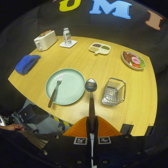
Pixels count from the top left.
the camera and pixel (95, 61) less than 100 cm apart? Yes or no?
yes

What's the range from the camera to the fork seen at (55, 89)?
around 34.8 cm

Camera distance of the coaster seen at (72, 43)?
around 59.2 cm

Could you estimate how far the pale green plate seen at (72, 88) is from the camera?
around 37.0 cm

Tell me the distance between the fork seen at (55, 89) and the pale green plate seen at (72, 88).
around 8.4 cm

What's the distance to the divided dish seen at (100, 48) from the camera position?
around 53.1 cm

